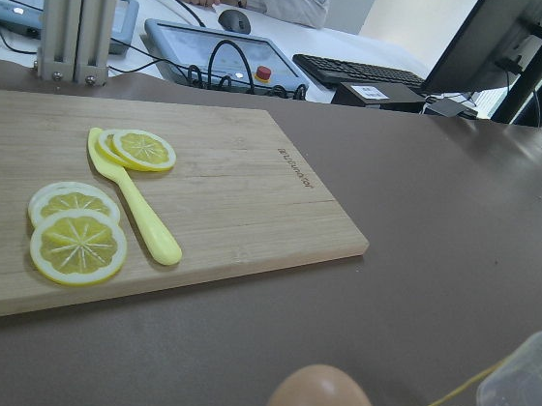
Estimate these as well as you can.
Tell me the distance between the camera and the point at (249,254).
~36.7 centimetres.

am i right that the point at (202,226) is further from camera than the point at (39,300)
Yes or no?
Yes.

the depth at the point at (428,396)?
~34.0 centimetres.

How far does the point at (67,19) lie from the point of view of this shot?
~45.1 centimetres.

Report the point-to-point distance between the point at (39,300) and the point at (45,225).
~5.0 centimetres.

